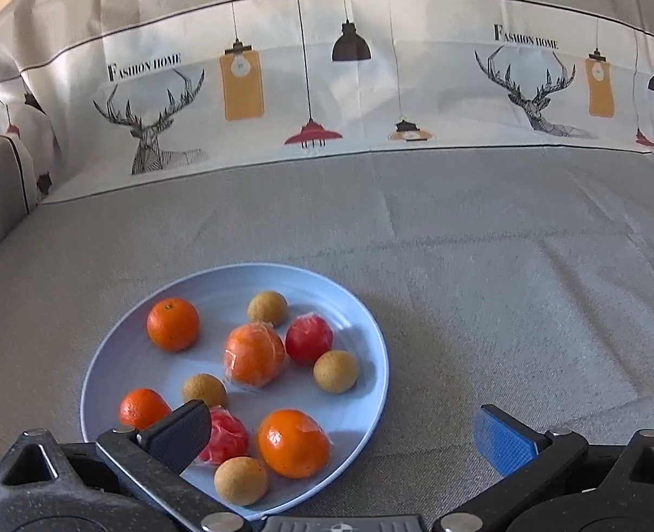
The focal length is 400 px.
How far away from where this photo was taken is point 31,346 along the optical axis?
0.970 ft

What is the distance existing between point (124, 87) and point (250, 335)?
1.816 ft

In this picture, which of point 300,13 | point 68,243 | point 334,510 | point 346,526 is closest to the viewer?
point 346,526

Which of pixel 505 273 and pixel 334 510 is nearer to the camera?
pixel 334 510

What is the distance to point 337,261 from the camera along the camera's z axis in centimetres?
34.9

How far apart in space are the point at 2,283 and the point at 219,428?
0.379 m

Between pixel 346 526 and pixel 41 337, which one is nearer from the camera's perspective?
pixel 346 526

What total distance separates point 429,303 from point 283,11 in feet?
1.625

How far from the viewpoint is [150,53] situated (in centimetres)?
54.2

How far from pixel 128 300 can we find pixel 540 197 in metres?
0.439

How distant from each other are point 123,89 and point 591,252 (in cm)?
68.6

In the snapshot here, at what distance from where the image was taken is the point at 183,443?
0.335ft

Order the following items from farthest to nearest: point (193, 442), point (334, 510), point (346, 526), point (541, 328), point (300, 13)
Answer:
1. point (300, 13)
2. point (541, 328)
3. point (334, 510)
4. point (193, 442)
5. point (346, 526)

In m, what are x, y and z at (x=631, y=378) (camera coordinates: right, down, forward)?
(0.215, 0.073, 0.220)

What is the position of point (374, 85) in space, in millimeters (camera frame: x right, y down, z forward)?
(70, -277, 576)

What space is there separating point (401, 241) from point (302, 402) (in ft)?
0.600

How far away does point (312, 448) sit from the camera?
0.188 metres

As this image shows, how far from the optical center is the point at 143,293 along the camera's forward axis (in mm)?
343

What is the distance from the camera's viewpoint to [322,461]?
18.8 cm

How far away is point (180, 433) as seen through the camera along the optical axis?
101mm

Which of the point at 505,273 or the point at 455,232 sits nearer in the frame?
the point at 505,273

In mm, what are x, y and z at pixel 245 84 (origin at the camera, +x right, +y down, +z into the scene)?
(-125, -280, 574)

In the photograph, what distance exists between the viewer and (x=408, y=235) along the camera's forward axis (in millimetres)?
369
